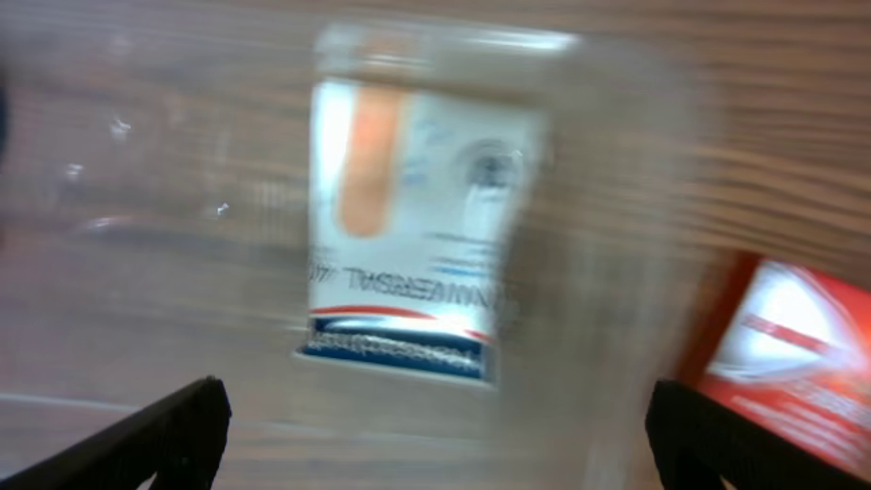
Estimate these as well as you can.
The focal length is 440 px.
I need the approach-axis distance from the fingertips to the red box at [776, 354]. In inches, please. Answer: 2.9 in
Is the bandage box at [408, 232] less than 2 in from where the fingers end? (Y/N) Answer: N
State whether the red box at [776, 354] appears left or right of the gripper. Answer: right
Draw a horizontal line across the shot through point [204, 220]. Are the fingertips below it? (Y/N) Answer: Y
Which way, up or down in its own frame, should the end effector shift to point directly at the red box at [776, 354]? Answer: down
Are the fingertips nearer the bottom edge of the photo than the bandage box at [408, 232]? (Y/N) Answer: Y
